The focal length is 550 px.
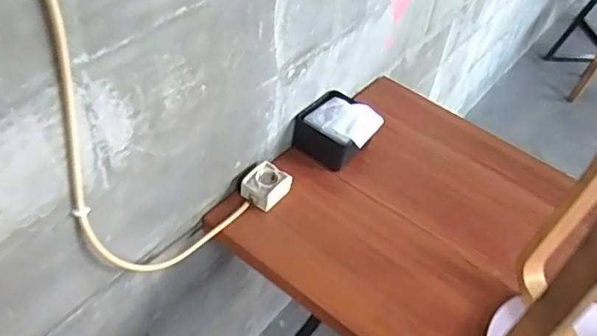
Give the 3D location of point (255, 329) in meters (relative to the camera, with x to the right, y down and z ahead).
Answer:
(-0.120, 0.450, 1.527)

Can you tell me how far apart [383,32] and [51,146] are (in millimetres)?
815

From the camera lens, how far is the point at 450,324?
2.829ft

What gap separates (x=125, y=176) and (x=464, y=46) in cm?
144.4

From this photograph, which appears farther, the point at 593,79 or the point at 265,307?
the point at 593,79

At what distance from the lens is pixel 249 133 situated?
0.939 m

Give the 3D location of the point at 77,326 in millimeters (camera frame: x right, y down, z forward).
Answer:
(-323, 231, 802)

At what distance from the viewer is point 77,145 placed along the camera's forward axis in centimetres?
62.4

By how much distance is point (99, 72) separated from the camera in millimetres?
602

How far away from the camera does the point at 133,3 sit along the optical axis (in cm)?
59.2

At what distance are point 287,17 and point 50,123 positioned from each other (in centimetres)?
41.6

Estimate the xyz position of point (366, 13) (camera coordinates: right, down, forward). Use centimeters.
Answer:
(13.6, -30.7, 109.3)

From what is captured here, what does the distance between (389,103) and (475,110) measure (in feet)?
4.774

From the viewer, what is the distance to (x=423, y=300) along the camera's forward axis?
89.9 centimetres

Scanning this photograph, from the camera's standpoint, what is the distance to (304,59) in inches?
38.34

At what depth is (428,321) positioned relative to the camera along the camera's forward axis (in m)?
0.868

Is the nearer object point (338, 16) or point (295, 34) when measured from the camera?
point (295, 34)

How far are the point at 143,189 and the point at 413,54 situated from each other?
0.928 metres

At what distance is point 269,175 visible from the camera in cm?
98.3

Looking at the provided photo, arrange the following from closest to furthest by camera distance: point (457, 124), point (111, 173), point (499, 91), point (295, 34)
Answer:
1. point (111, 173)
2. point (295, 34)
3. point (457, 124)
4. point (499, 91)

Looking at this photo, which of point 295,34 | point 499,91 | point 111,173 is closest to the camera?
point 111,173

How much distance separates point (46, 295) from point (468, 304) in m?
0.627

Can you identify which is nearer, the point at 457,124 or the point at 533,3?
the point at 457,124
